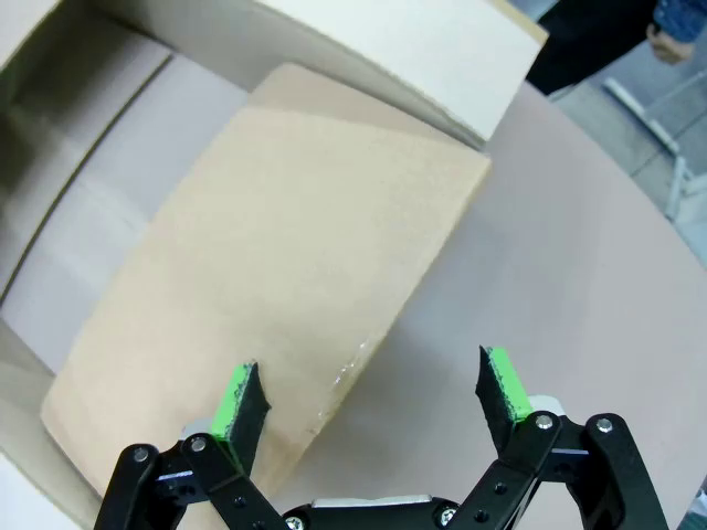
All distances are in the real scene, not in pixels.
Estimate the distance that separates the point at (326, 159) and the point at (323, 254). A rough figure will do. The distance from the point at (326, 159) to the point at (323, 254) is 43 mm.
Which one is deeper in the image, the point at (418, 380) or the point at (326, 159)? As for the point at (326, 159) and the point at (418, 380), the farther away is the point at (418, 380).
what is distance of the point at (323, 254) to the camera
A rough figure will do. The distance from the camera to the point at (323, 254) is 158 mm.
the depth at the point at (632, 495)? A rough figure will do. The point at (632, 495) appears at a camera distance of 63 mm.
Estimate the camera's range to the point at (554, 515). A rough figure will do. Relative to the camera, the point at (554, 515) sits at a depth of 255 mm.
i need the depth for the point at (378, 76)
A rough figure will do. In this image, the depth of the point at (378, 76) is roughly 168 mm.
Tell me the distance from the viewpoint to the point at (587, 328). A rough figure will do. The camera sees the point at (587, 328) at a depth of 274 mm.
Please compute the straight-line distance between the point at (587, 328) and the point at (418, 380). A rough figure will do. Between the point at (587, 328) and the point at (418, 380), the distance is 142 mm.
